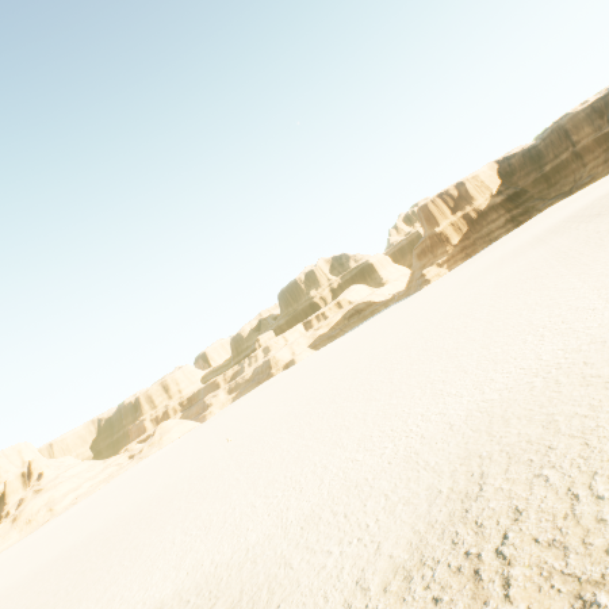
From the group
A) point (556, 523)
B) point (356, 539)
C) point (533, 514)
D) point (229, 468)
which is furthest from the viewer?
point (229, 468)

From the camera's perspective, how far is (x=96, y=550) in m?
22.6

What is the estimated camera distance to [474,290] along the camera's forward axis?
3191 centimetres

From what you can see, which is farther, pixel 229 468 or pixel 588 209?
pixel 588 209

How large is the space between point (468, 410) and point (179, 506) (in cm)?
1538

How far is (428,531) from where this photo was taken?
6453 mm

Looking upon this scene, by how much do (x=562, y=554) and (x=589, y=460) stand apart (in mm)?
1588

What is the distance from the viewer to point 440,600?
199 inches

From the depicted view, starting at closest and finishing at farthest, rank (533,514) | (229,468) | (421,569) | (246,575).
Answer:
(533,514) → (421,569) → (246,575) → (229,468)

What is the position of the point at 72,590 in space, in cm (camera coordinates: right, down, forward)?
(-856, 1046, 1707)

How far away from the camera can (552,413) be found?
7.43m

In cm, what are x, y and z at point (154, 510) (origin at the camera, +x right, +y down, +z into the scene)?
(-769, 1050, 2340)

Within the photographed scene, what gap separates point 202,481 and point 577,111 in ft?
290

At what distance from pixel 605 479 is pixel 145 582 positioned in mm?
11888

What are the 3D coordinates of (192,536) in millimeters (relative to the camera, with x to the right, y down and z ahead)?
(-3412, 7018, 13977)

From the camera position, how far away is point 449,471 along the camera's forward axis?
773 cm

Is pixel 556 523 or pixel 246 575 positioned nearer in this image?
pixel 556 523

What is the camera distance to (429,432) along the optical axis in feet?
33.1

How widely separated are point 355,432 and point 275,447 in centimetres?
696

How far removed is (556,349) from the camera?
10.1m

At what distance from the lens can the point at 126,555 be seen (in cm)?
1720

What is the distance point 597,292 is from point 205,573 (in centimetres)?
1252

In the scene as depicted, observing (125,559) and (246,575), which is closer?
(246,575)
